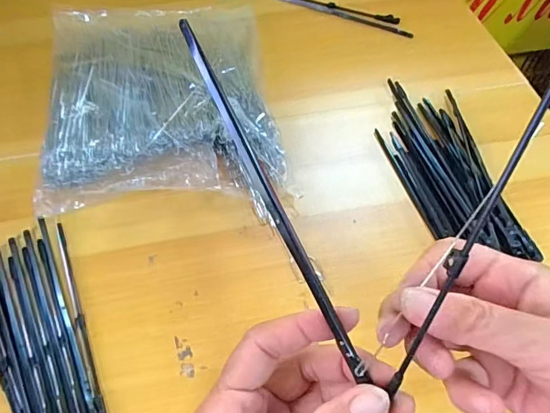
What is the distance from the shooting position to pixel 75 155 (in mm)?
379

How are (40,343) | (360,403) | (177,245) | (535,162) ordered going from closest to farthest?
(360,403), (40,343), (177,245), (535,162)

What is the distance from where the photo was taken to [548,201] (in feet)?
1.42

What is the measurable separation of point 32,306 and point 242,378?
215mm

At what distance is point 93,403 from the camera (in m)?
0.29

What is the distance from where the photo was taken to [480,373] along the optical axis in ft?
0.67

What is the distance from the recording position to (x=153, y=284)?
33.9 cm

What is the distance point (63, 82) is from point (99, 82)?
1.53 inches

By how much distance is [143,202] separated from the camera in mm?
376

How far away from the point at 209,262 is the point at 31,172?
0.591 feet

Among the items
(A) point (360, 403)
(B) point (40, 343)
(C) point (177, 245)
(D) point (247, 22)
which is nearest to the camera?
(A) point (360, 403)

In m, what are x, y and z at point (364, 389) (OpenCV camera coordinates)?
(0.038, 0.077, 0.184)

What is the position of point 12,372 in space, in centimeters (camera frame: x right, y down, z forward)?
(-18.0, 11.4, 29.8)

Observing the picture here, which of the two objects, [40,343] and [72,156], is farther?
[72,156]

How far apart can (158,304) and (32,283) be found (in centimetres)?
10.0

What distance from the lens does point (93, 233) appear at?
359 millimetres

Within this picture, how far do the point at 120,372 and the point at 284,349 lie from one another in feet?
0.54

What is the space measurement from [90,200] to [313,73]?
0.33 metres

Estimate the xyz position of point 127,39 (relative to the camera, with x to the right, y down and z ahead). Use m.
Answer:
(-0.152, -0.172, 0.449)

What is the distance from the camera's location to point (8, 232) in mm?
358

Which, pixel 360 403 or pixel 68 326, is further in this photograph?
pixel 68 326

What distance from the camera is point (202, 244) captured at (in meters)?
0.36

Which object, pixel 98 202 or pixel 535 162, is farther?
pixel 535 162
